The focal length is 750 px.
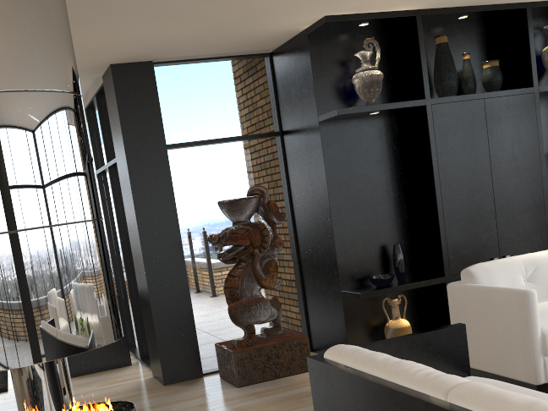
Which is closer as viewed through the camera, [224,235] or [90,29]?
[90,29]

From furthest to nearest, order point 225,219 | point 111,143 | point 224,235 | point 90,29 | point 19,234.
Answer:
1. point 111,143
2. point 225,219
3. point 224,235
4. point 90,29
5. point 19,234

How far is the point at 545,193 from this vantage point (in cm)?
646

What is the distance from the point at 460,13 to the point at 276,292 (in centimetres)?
279

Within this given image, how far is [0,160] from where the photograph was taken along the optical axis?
127 inches

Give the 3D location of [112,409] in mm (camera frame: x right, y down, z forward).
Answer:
(-812, 1023, 3646)

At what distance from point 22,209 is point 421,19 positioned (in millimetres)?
3883

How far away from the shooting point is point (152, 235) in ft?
20.9

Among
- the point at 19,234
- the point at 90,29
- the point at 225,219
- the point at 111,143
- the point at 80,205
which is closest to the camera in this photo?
the point at 19,234

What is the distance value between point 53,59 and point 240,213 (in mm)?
2847

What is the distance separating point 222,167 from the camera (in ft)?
22.1

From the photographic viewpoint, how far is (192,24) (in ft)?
17.8

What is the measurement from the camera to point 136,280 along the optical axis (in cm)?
737

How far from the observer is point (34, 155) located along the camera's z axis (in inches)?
130

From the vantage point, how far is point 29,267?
3246mm

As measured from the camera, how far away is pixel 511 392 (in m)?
2.17

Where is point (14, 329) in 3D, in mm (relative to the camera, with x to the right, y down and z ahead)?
(-1134, 537, 3197)

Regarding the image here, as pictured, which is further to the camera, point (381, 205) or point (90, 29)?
point (381, 205)

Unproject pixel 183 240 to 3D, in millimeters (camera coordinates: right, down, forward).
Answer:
(-793, 309, 6570)

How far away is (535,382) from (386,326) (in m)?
1.93

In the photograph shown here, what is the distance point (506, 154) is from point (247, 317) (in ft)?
8.28

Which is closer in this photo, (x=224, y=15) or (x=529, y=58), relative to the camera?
(x=224, y=15)

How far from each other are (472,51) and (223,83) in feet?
7.05
